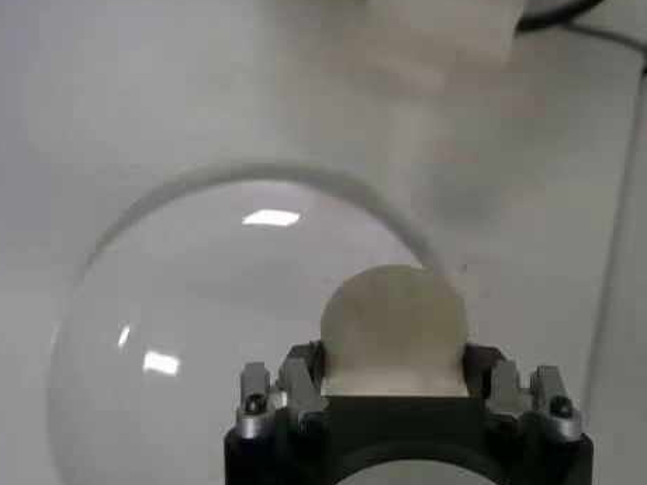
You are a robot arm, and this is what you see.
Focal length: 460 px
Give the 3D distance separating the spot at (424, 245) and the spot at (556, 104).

194 millimeters

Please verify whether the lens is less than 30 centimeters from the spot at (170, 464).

Nope

